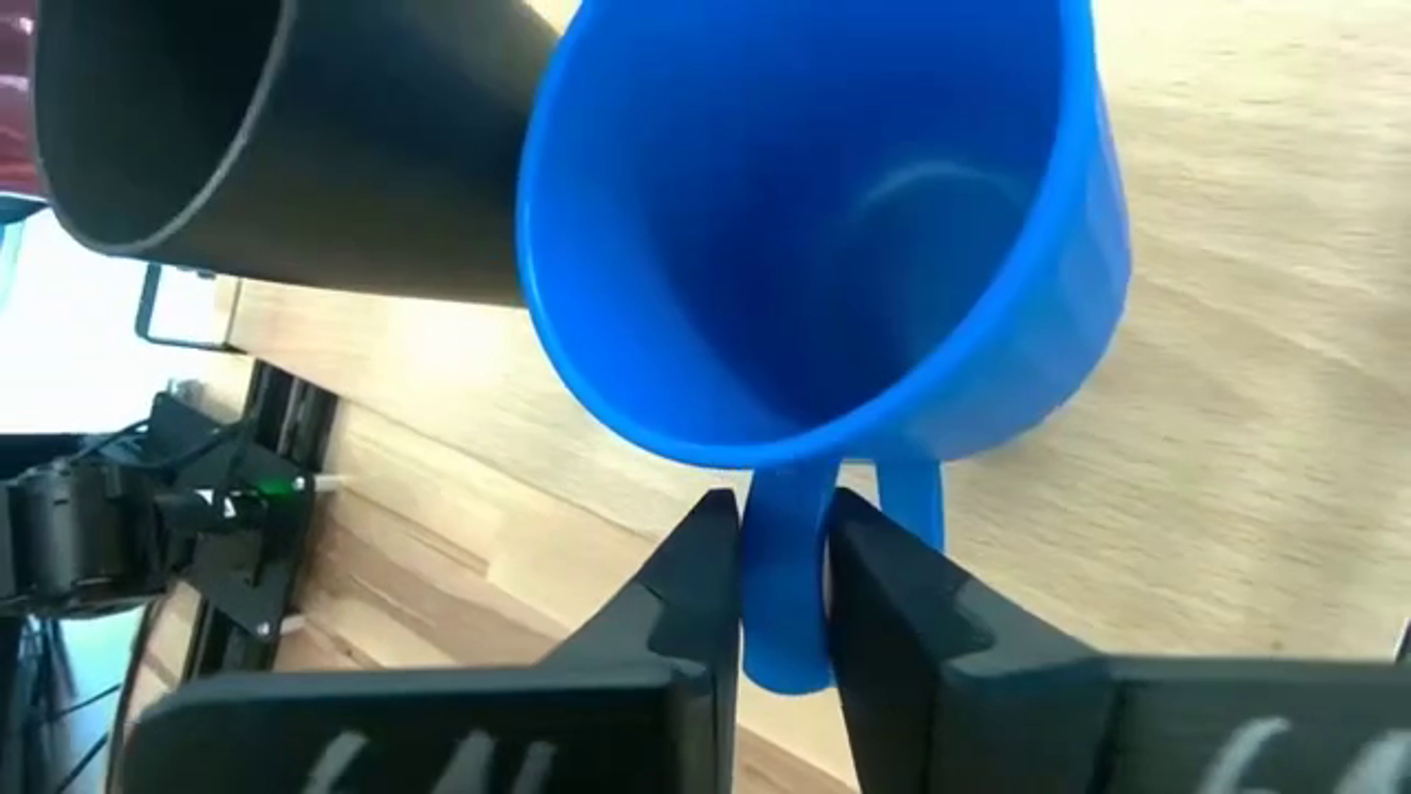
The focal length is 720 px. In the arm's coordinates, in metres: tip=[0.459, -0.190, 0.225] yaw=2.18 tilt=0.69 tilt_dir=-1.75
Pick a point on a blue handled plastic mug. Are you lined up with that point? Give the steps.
Blue handled plastic mug: at (825, 267)
Spot straight below the gripper: (919, 502)
Gap right in the image ≈ -0.008 m
Gap up in the image ≈ 0.051 m
Image right, in the arm's axes = (cos(yaw), sin(yaw)) = (cos(2.18), sin(2.18)) = (-0.572, 0.820)
Image up, in the arm's axes = (-sin(yaw), cos(yaw)) = (-0.820, -0.572)
Move = gap right × image right + gap up × image up = -0.008 × (-0.572, 0.820) + 0.051 × (-0.820, -0.572) = (-0.037, -0.036) m
New position = tip + move = (0.459, -0.190) + (-0.037, -0.036) = (0.422, -0.226) m
Length of the move = √((-0.037)² + (-0.036)²) = 0.052 m
Lined up (within 0.02 m)? 0.052 ≥ 0.02, so no
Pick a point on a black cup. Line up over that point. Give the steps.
Black cup: at (281, 135)
Spot straight below the gripper: (919, 502)
Gap right in the image ≈ -0.051 m
Gap up in the image ≈ 0.053 m
Image right, in the arm's axes = (cos(yaw), sin(yaw)) = (cos(2.18), sin(2.18)) = (-0.572, 0.820)
Image up, in the arm's axes = (-sin(yaw), cos(yaw)) = (-0.820, -0.572)
Move = gap right × image right + gap up × image up = -0.051 × (-0.572, 0.820) + 0.053 × (-0.820, -0.572) = (-0.014, -0.072) m
New position = tip + move = (0.459, -0.190) + (-0.014, -0.072) = (0.445, -0.262) m
Length of the move = √((-0.014)² + (-0.072)²) = 0.073 m
Lined up to begin with (within 0.02 m)? 0.073 ≥ 0.02, so no
